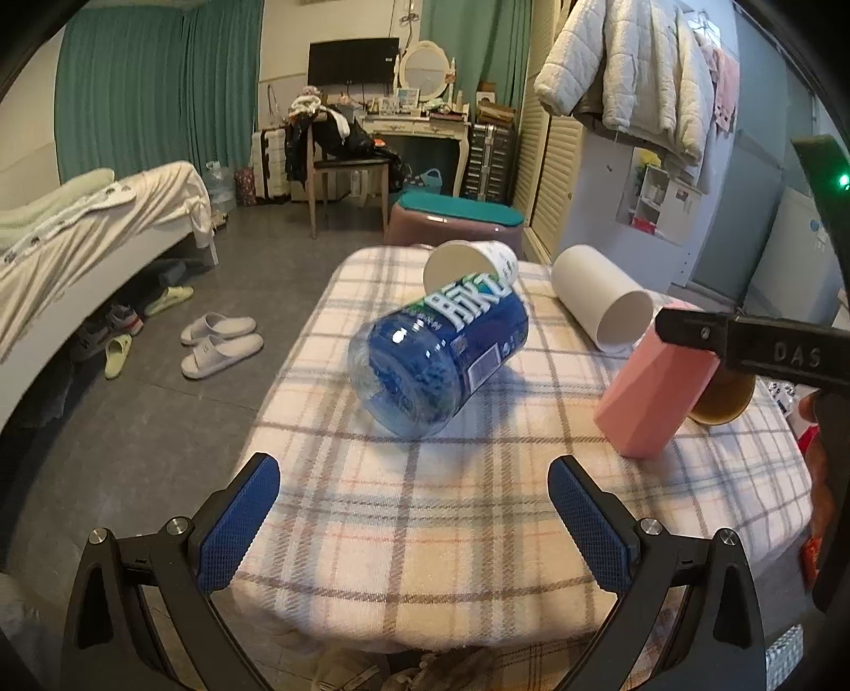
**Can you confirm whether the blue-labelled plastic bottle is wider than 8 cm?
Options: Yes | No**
No

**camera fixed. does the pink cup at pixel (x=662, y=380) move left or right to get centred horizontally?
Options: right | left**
left

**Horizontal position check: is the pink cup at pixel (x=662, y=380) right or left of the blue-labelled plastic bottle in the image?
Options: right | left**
right

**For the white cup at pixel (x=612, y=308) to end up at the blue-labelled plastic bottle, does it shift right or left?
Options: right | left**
left

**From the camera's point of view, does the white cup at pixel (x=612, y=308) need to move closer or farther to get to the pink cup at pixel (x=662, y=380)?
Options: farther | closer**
closer

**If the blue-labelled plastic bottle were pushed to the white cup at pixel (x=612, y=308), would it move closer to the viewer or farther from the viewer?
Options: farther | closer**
farther

